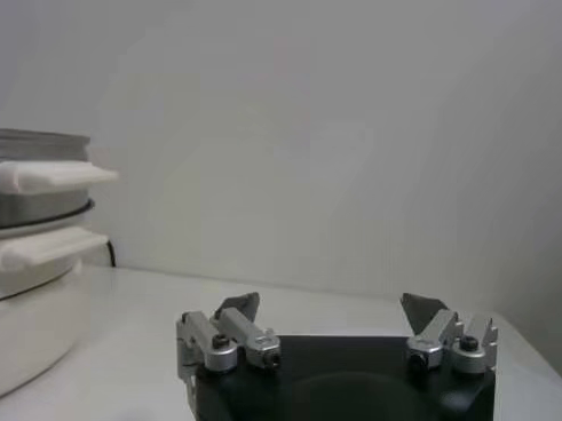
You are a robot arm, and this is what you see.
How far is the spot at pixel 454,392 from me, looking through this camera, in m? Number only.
0.126
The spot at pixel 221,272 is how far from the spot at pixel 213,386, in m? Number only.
0.514
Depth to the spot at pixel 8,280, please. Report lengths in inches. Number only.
12.5
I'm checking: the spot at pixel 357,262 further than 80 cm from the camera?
no
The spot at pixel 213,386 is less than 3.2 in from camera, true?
no
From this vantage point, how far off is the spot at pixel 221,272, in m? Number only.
0.641
